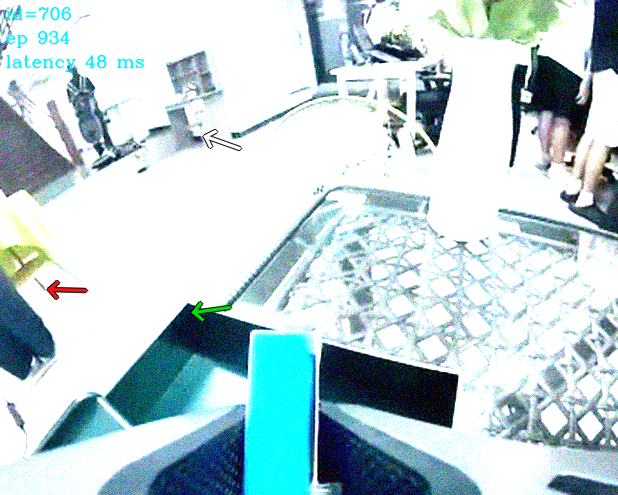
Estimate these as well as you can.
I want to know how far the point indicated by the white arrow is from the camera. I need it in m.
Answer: 3.34 m.
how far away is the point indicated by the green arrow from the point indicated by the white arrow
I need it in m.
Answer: 3.68 m.
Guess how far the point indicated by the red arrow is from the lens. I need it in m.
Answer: 1.54 m.
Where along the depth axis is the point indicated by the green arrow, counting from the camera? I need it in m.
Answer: 0.23 m.
